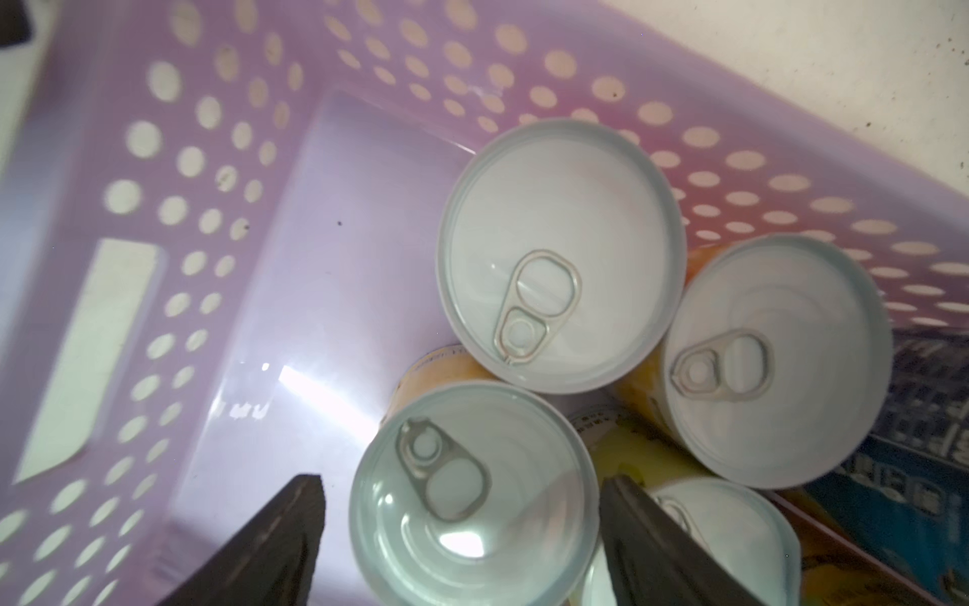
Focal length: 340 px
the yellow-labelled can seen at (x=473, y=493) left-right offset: right by 0.001m
